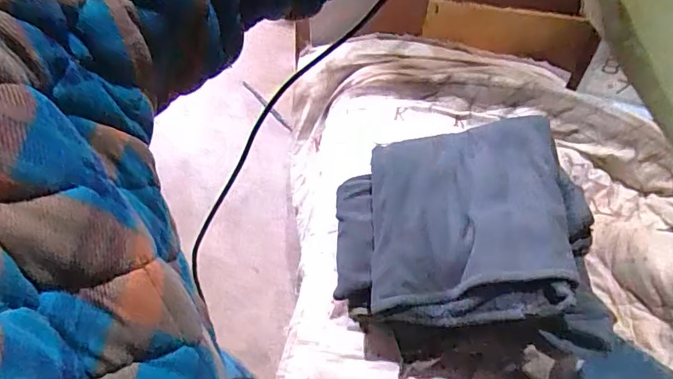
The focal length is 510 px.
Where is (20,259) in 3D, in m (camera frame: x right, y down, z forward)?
(-0.114, 0.025, 0.183)

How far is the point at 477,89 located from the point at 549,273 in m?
0.488

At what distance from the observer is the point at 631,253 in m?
0.837

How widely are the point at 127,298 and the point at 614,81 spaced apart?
1016 mm

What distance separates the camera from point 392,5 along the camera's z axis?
1048 millimetres

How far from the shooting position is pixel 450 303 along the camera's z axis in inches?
27.32

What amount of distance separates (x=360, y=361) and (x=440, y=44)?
2.185ft

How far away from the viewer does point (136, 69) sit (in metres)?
0.254

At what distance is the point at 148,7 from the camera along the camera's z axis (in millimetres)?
250

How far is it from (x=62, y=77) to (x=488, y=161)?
2.135 ft

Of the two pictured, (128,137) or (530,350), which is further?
(530,350)

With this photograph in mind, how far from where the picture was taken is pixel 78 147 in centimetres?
19.6

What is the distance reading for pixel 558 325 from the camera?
25.93 inches

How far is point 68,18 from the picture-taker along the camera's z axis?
0.720ft

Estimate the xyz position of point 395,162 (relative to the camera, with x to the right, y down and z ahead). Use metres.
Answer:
(0.093, -0.042, 0.798)

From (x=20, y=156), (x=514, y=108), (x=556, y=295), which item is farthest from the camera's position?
(x=514, y=108)

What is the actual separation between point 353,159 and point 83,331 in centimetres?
92.8

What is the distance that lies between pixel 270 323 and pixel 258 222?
1.089 ft

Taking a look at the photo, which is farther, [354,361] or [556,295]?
[354,361]

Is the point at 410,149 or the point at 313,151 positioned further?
the point at 313,151

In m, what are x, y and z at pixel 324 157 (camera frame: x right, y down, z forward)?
(-0.026, -0.071, 1.143)

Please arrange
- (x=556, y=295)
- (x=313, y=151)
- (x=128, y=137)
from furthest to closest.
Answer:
1. (x=313, y=151)
2. (x=556, y=295)
3. (x=128, y=137)

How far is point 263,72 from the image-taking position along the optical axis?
69.36 inches
